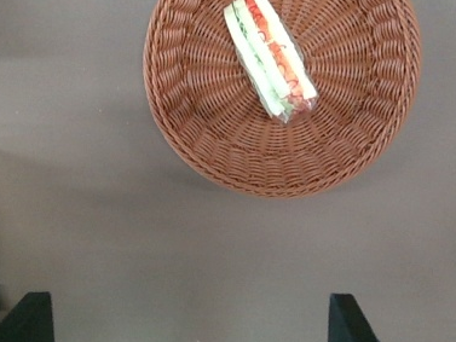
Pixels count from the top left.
If the sandwich were reflected across the gripper in the camera view, which side of the gripper would it end up on, right or left?
left
In the camera image, does the sandwich fail to be on the gripper's left?
yes
